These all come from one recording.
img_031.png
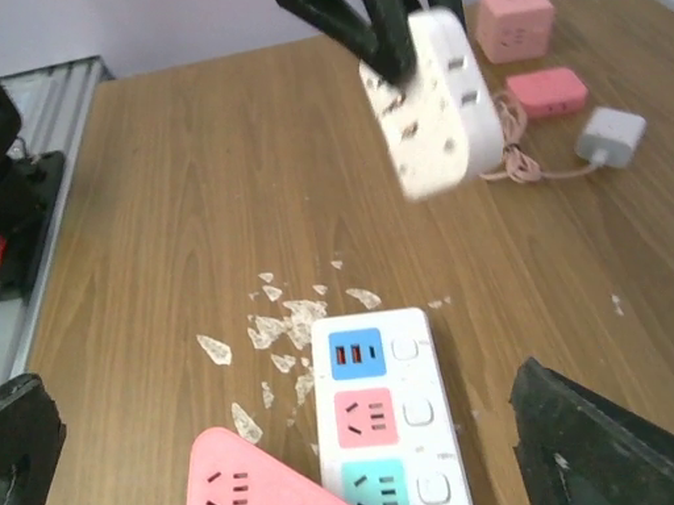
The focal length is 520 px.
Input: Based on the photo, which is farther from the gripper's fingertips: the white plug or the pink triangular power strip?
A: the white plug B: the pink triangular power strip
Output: A
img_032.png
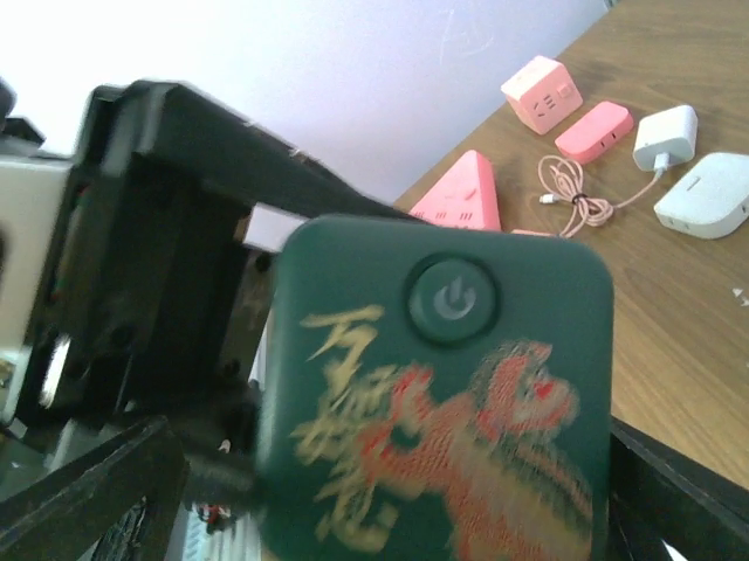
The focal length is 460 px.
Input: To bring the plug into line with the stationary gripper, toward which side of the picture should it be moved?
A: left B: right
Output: A
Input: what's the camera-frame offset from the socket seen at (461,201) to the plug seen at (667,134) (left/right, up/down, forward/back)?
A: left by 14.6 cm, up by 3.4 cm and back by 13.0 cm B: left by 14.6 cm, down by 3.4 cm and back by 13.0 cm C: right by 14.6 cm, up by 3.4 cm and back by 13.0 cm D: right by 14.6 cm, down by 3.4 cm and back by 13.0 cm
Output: C
